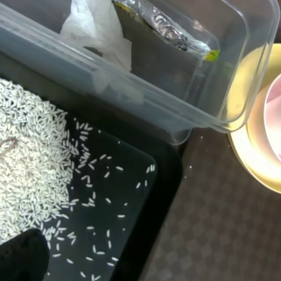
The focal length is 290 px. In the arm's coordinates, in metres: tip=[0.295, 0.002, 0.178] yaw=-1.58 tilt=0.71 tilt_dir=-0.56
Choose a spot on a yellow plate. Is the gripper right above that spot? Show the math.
Yellow plate: pixel (276, 173)
Spot straight below the gripper: (89, 202)
Offset right in the picture ≈ 0.209 m
Offset up in the picture ≈ 0.029 m
Picture right, in the arm's axes = (cos(yaw), sin(yaw)) = (cos(-1.58), sin(-1.58)) = (-0.009, -1.000)
Picture up, in the arm's axes = (-sin(yaw), cos(yaw)) = (1.000, -0.009)
Move = offset right × picture right + offset up × picture up = 0.209 × (-0.009, -1.000) + 0.029 × (1.000, -0.009) = (0.027, -0.209) m
New position = tip + move = (0.295, 0.002) + (0.027, -0.209) = (0.322, -0.207) m
Length of the move = √(0.027² + (-0.209)²) = 0.211 m
Lined up (within 0.02 m)? 0.211 ≥ 0.02, so no
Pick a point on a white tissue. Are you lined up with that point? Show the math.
White tissue: pixel (97, 24)
Spot straight below the gripper: (89, 202)
Offset right in the picture ≈ -0.004 m
Offset up in the picture ≈ 0.158 m
Picture right, in the arm's axes = (cos(yaw), sin(yaw)) = (cos(-1.58), sin(-1.58)) = (-0.009, -1.000)
Picture up, in the arm's axes = (-sin(yaw), cos(yaw)) = (1.000, -0.009)
Move = offset right × picture right + offset up × picture up = -0.004 × (-0.009, -1.000) + 0.158 × (1.000, -0.009) = (0.158, 0.003) m
New position = tip + move = (0.295, 0.002) + (0.158, 0.003) = (0.453, 0.005) m
Length of the move = √(0.158² + 0.003²) = 0.158 m
Lined up (within 0.02 m)? 0.158 ≥ 0.02, so no
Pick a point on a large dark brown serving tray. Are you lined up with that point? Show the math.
Large dark brown serving tray: pixel (259, 238)
Spot straight below the gripper: (89, 202)
Offset right in the picture ≈ 0.194 m
Offset up in the picture ≈ -0.046 m
Picture right, in the arm's axes = (cos(yaw), sin(yaw)) = (cos(-1.58), sin(-1.58)) = (-0.009, -1.000)
Picture up, in the arm's axes = (-sin(yaw), cos(yaw)) = (1.000, -0.009)
Move = offset right × picture right + offset up × picture up = 0.194 × (-0.009, -1.000) + (-0.046) × (1.000, -0.009) = (-0.048, -0.194) m
New position = tip + move = (0.295, 0.002) + (-0.048, -0.194) = (0.247, -0.192) m
Length of the move = √((-0.048)² + (-0.194)²) = 0.200 m
Lined up (within 0.02 m)? 0.200 ≥ 0.02, so no
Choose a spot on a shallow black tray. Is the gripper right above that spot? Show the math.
Shallow black tray: pixel (145, 202)
Spot straight below the gripper: (89, 202)
Offset right in the picture ≈ 0.054 m
Offset up in the picture ≈ -0.002 m
Picture right, in the arm's axes = (cos(yaw), sin(yaw)) = (cos(-1.58), sin(-1.58)) = (-0.009, -1.000)
Picture up, in the arm's axes = (-sin(yaw), cos(yaw)) = (1.000, -0.009)
Move = offset right × picture right + offset up × picture up = 0.054 × (-0.009, -1.000) + (-0.002) × (1.000, -0.009) = (-0.002, -0.054) m
New position = tip + move = (0.295, 0.002) + (-0.002, -0.054) = (0.293, -0.052) m
Length of the move = √((-0.002)² + (-0.054)²) = 0.054 m
Lined up (within 0.02 m)? 0.054 ≥ 0.02, so no
